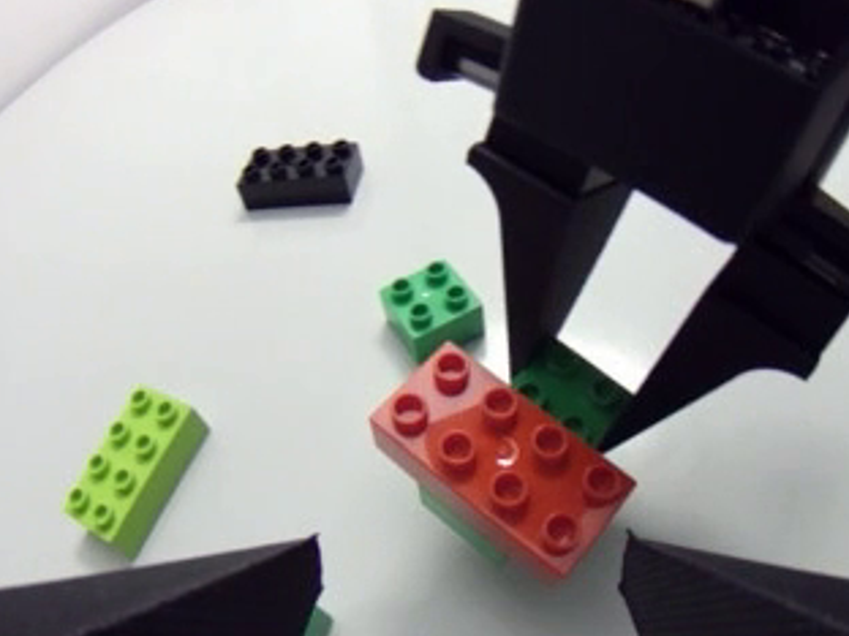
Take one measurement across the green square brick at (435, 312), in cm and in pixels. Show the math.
Physical span ≈ 3.5 cm
Opposite edges: (395, 331), (476, 294)
Span in the image = sqrt((476 - 395)^2 + (331 - 294)^2) = 89 px
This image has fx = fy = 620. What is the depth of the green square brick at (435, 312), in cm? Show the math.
Depth = focal length * physical span / span in the image = 620 * 3.5 / 89 = 24.4 cm
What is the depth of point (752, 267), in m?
0.121
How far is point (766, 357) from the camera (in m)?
0.125
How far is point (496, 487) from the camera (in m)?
0.145
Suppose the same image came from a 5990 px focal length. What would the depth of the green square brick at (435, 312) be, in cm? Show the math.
Depth = focal length * physical span / span in the image = 5990 * 3.5 / 89 = 235.6 cm
